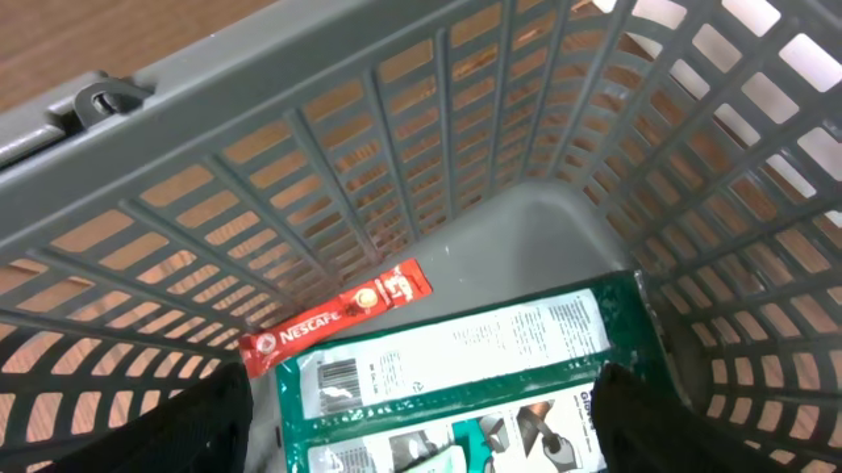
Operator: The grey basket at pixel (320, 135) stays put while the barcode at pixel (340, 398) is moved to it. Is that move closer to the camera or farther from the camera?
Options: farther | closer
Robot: closer
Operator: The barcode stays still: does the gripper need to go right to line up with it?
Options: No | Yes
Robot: No
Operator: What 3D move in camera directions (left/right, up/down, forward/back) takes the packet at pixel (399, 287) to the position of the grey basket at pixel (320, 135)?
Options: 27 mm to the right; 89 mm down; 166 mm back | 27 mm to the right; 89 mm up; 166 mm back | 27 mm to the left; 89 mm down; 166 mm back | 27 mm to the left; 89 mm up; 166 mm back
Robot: 27 mm to the left; 89 mm up; 166 mm back
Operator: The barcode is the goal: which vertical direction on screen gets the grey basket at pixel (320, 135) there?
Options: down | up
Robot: down
